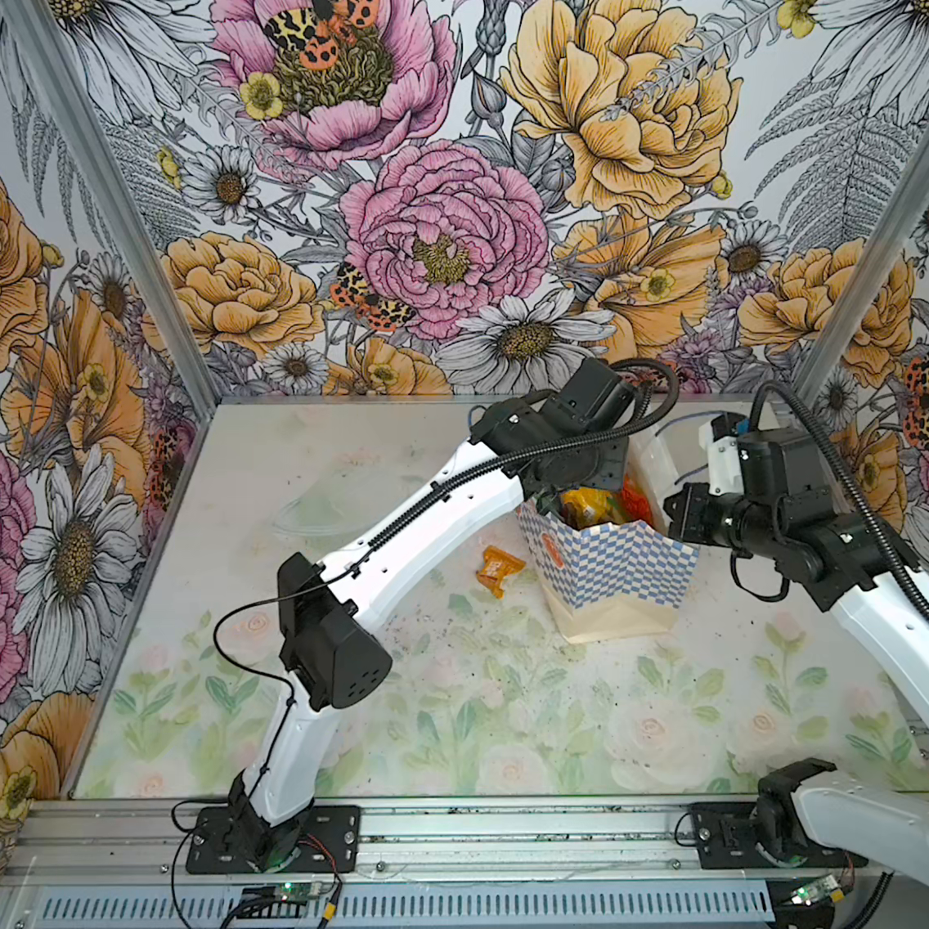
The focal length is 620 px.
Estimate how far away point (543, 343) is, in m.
1.168
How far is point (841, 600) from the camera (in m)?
0.507
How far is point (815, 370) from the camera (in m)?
1.207
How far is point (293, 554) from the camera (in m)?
0.515
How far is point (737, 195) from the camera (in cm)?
95.9
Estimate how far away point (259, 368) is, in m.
1.205
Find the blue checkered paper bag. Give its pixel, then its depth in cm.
(617, 581), 83.1 cm
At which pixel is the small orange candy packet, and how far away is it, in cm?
(498, 564), 97.9 cm
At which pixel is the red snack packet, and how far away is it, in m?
(635, 503), 0.918 m
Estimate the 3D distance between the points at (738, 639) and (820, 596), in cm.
44.9
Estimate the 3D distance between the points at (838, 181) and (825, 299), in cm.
22.7
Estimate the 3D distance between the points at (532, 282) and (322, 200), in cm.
36.4
